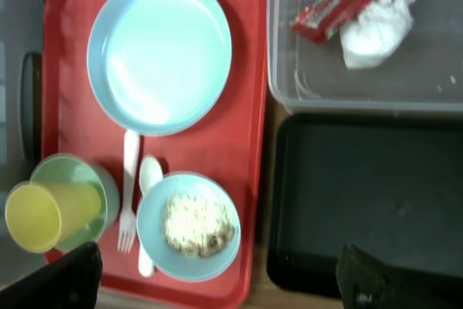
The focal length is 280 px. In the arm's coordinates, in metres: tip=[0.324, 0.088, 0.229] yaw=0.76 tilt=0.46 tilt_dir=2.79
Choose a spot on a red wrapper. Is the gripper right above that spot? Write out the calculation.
Red wrapper: at (327, 15)
Where the gripper would land: (263, 180)
Gap right in the picture: about 0.062 m
Gap up in the picture: about 0.166 m
Picture right, in the arm's axes = (cos(yaw), sin(yaw)) = (cos(0.76), sin(0.76)) = (0.725, 0.689)
Picture up, in the arm's axes = (-sin(yaw), cos(yaw)) = (-0.689, 0.725)
Move = gap right * picture right + gap up * picture up = 0.062 * (0.725, 0.689) + 0.166 * (-0.689, 0.725) = (-0.069, 0.163) m
Target = tip + move = (0.324, 0.088) + (-0.069, 0.163) = (0.255, 0.251) m
Distance to move = sqrt((-0.069)^2 + 0.163^2) = 0.177 m
Lined up (within 0.02 m)? 0.177 >= 0.02, so no
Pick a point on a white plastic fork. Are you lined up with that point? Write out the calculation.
White plastic fork: at (127, 228)
Where the gripper would land: (263, 180)
Gap right in the picture: about -0.177 m
Gap up in the picture: about -0.069 m
Picture right, in the arm's axes = (cos(yaw), sin(yaw)) = (cos(0.76), sin(0.76)) = (0.725, 0.689)
Picture up, in the arm's axes = (-sin(yaw), cos(yaw)) = (-0.689, 0.725)
Move = gap right * picture right + gap up * picture up = -0.177 * (0.725, 0.689) + (-0.069) * (-0.689, 0.725) = (-0.081, -0.172) m
Target = tip + move = (0.324, 0.088) + (-0.081, -0.172) = (0.243, -0.084) m
Distance to move = sqrt((-0.081)^2 + (-0.172)^2) = 0.190 m
Lined up (within 0.02 m)? 0.190 >= 0.02, so no
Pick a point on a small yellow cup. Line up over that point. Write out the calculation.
Small yellow cup: at (39, 227)
Where the gripper would land: (263, 180)
Gap right in the picture: about -0.255 m
Gap up in the picture: about -0.057 m
Picture right, in the arm's axes = (cos(yaw), sin(yaw)) = (cos(0.76), sin(0.76)) = (0.725, 0.689)
Picture up, in the arm's axes = (-sin(yaw), cos(yaw)) = (-0.689, 0.725)
Move = gap right * picture right + gap up * picture up = -0.255 * (0.725, 0.689) + (-0.057) * (-0.689, 0.725) = (-0.146, -0.217) m
Target = tip + move = (0.324, 0.088) + (-0.146, -0.217) = (0.178, -0.129) m
Distance to move = sqrt((-0.146)^2 + (-0.217)^2) = 0.262 m
Lined up already (within 0.02 m)? 0.262 >= 0.02, so no
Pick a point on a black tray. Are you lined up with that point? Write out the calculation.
Black tray: at (384, 184)
Where the gripper would land: (263, 180)
Gap right in the picture: about 0.127 m
Gap up in the picture: about 0.000 m
Picture right, in the arm's axes = (cos(yaw), sin(yaw)) = (cos(0.76), sin(0.76)) = (0.725, 0.689)
Picture up, in the arm's axes = (-sin(yaw), cos(yaw)) = (-0.689, 0.725)
Move = gap right * picture right + gap up * picture up = 0.127 * (0.725, 0.689) + 0.000 * (-0.689, 0.725) = (0.092, 0.088) m
Target = tip + move = (0.324, 0.088) + (0.092, 0.088) = (0.416, 0.176) m
Distance to move = sqrt(0.092^2 + 0.088^2) = 0.127 m
Lined up (within 0.02 m)? 0.127 >= 0.02, so no
